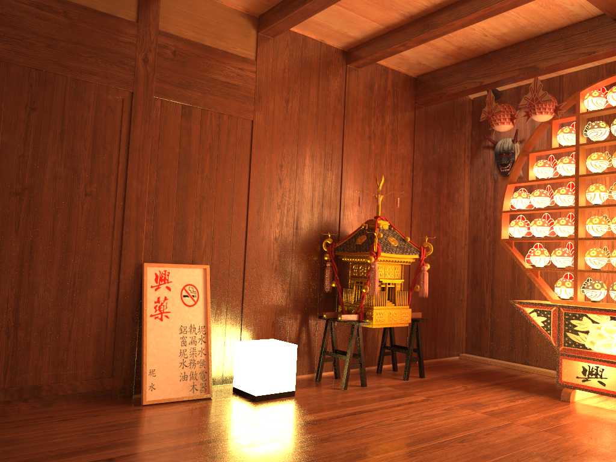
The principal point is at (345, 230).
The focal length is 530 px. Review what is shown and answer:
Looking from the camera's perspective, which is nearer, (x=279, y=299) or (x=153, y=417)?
(x=153, y=417)

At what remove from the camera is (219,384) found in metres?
3.46

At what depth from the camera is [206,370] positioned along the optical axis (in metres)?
3.19

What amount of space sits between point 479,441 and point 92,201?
2.42 meters

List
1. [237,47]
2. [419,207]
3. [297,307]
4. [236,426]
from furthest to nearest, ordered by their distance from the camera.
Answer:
1. [419,207]
2. [297,307]
3. [237,47]
4. [236,426]

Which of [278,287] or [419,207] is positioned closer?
[278,287]

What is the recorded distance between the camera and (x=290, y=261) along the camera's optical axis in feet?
12.6

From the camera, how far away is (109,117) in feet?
10.0

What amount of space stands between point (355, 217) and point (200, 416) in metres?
2.00

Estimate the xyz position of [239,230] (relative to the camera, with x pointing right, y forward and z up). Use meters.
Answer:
(-0.71, 3.57, 0.01)

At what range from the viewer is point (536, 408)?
3250 millimetres

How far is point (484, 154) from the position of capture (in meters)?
5.10

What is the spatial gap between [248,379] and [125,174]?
4.63 ft

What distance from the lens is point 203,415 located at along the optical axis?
280cm

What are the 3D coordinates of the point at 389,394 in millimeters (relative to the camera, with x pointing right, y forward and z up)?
(288, 3460, -1063)

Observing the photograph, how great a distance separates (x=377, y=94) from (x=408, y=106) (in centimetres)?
38

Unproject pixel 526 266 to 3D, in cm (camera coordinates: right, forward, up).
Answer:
(136, 400, -26)

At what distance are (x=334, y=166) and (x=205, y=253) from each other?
4.10 feet

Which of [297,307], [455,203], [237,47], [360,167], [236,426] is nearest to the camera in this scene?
[236,426]

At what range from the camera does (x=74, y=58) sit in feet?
9.64

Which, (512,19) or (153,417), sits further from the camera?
(512,19)

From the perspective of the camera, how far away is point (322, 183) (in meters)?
4.04

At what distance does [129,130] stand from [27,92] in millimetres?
534
